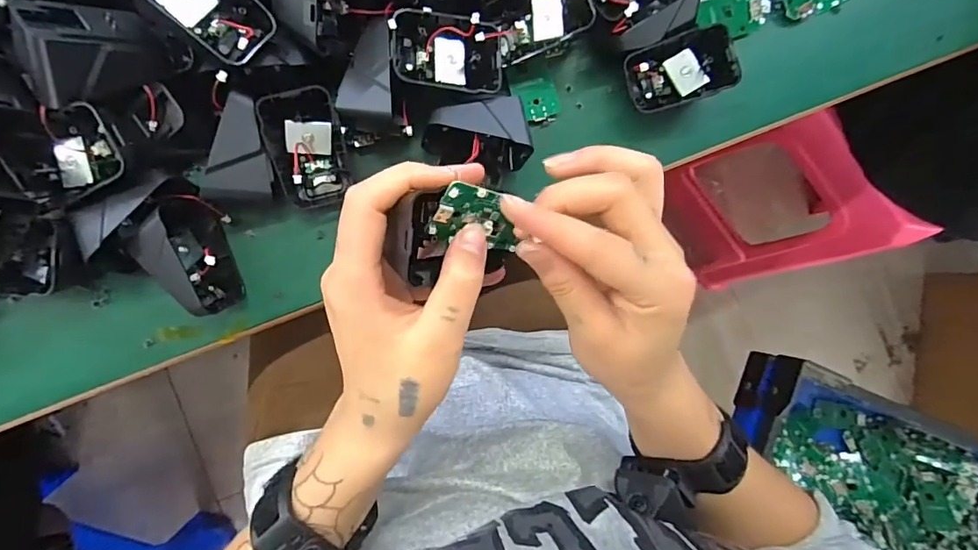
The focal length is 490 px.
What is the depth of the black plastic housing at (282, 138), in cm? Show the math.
Edge pixels: (200, 177), (348, 176)
Physical size ≈ 9.2 cm
Size in the image = √((348 − 200)² + (177 − 176)²) = 148 px
Distance from the camera = focal length × physical size ÷ size in the image = 490 × 9.2 ÷ 148 = 30.5 cm
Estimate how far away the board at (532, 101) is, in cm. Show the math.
Edge pixels: (530, 80), (543, 124)
Physical size ≈ 3.2 cm
Size in the image = √((543 − 530)² + (124 − 80)²) = 46 px
Distance from the camera = focal length × physical size ÷ size in the image = 490 × 3.2 ÷ 46 = 34.1 cm
